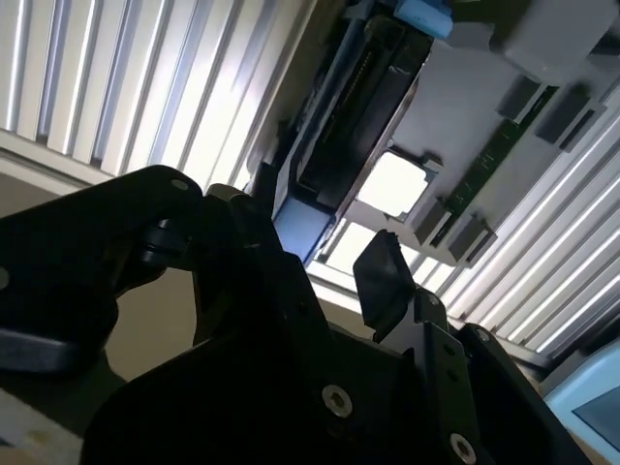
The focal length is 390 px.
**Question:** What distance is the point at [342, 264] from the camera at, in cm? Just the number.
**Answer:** 34.6

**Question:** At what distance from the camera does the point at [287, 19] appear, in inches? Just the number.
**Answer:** 9.8

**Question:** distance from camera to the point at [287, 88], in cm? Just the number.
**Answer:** 26.4

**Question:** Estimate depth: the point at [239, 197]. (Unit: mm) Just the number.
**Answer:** 118

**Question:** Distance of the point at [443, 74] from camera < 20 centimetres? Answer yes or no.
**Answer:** no

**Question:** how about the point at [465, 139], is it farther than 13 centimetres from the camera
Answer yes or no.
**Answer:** yes

